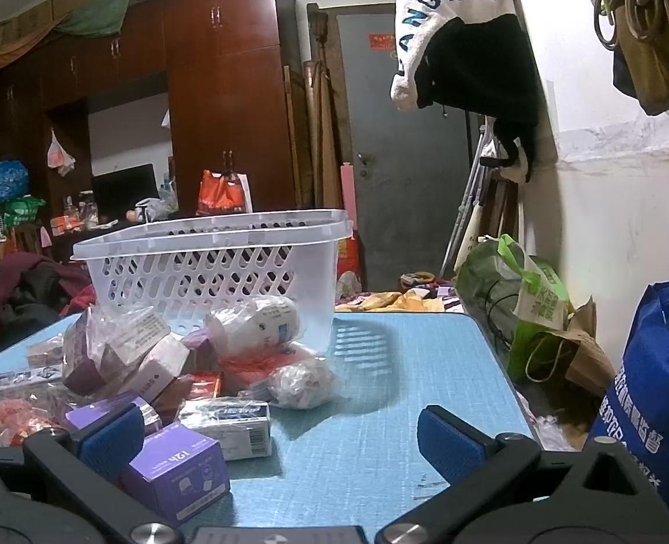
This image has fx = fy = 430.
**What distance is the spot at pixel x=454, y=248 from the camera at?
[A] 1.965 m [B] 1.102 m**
A

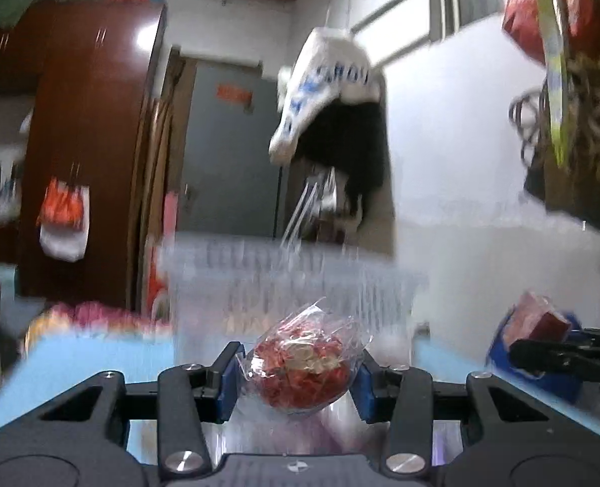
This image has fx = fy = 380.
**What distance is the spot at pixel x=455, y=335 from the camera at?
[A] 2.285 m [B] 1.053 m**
B

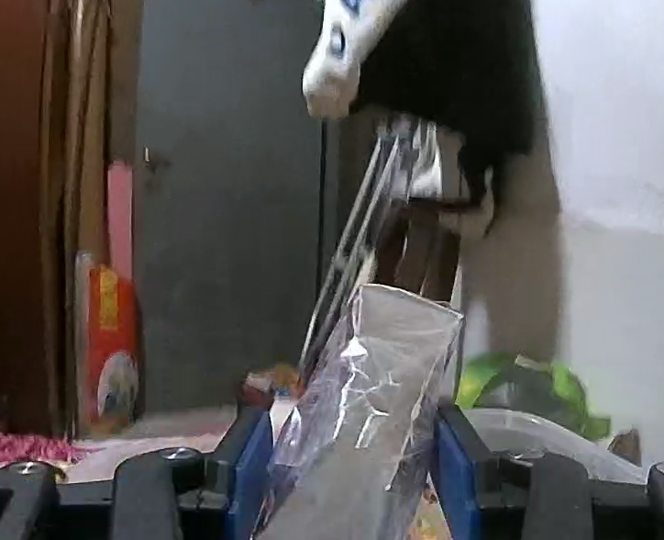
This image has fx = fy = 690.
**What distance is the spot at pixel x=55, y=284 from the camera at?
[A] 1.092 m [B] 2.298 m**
B

